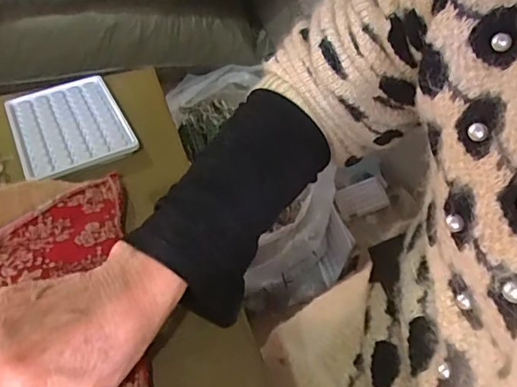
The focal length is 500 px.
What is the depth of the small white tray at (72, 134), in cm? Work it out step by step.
Edges: (15, 145), (123, 112)
Actual size: about 10.5 cm
Size in pixels = sqrt((123 - 15)^2 + (145 - 112)^2) = 113 px
Distance from the camera = focal length * actual size / size in pixels = 500 * 10.5 / 113 = 46.5 cm
